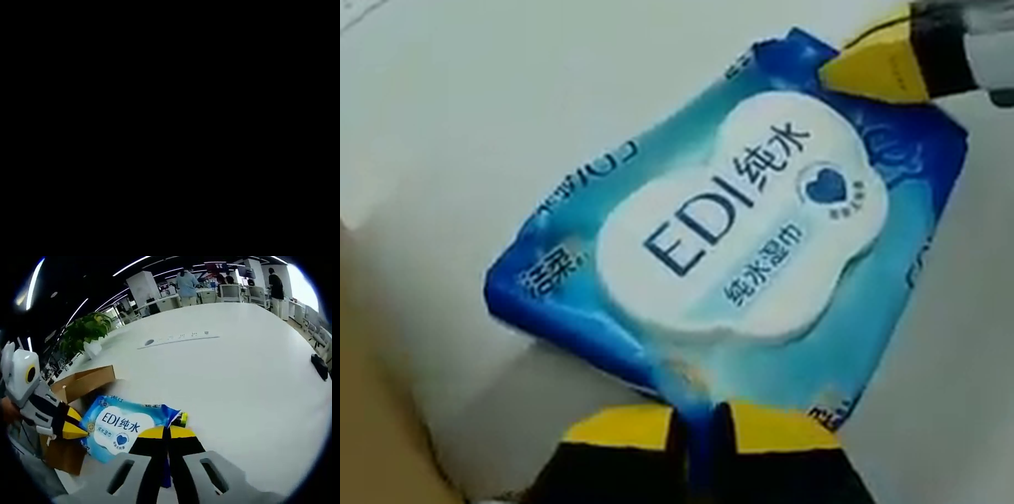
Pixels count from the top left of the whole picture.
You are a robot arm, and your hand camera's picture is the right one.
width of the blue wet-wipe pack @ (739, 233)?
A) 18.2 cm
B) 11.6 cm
B)

